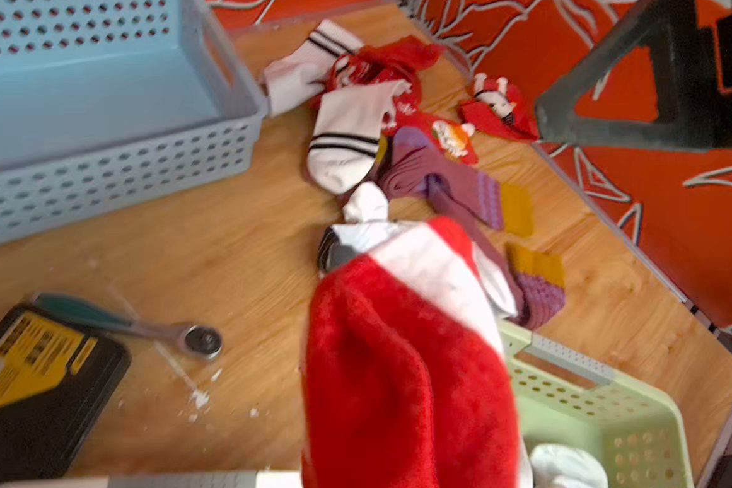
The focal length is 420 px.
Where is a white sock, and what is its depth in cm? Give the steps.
Position in the image: (356, 107)
Edge pixels: (320, 186), (370, 85)
Apparent size = √((370 − 320)² + (186 − 85)²) = 113 px
Actual size ≈ 11.7 cm
Depth = focal length × actual size ÷ apparent size = 420 × 11.7 ÷ 113 = 43.5 cm
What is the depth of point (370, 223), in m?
0.417
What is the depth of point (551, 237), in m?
0.538
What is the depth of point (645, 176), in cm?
60.7
